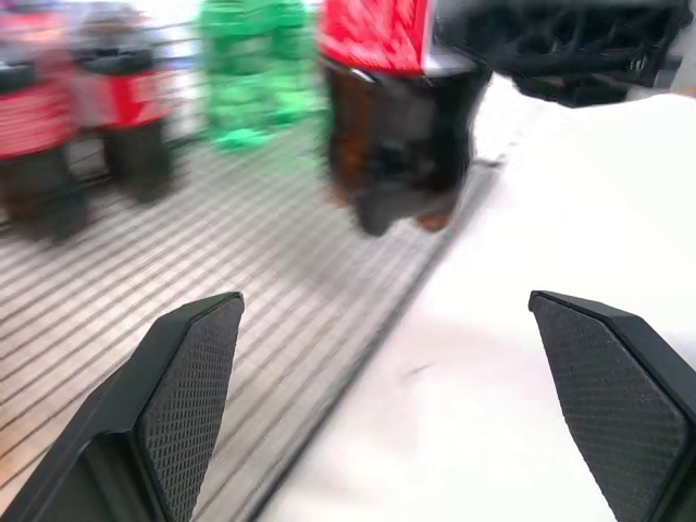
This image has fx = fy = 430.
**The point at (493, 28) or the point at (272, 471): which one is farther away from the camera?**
the point at (272, 471)

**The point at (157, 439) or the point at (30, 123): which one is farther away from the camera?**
the point at (30, 123)

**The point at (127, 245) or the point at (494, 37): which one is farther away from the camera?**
the point at (127, 245)

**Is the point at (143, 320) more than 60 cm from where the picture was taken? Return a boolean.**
false

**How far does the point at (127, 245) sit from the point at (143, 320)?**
6.9 cm

